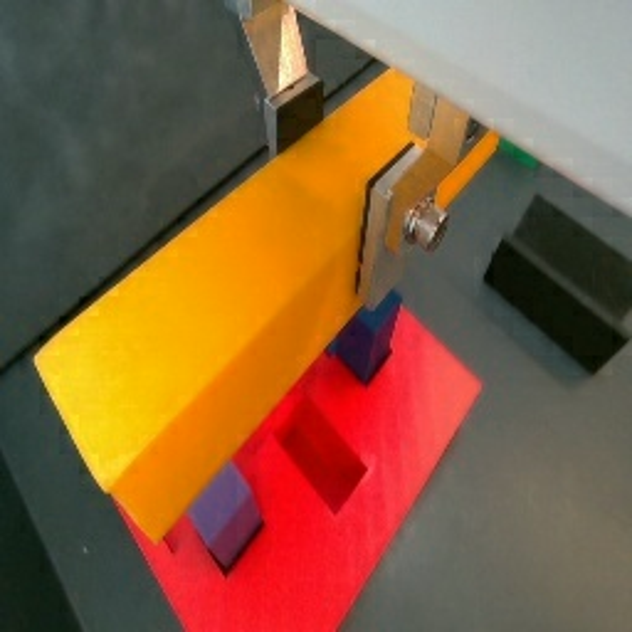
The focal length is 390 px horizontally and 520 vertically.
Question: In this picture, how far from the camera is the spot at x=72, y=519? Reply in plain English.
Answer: That's 30.0 cm.

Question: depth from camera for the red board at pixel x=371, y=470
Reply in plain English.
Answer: 26.6 cm or so.

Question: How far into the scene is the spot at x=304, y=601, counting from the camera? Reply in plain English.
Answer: The spot at x=304, y=601 sits about 23.3 cm away.

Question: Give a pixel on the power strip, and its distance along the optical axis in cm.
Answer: I'd need a view that shows the power strip, and this one doesn't.

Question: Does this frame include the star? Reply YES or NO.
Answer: NO

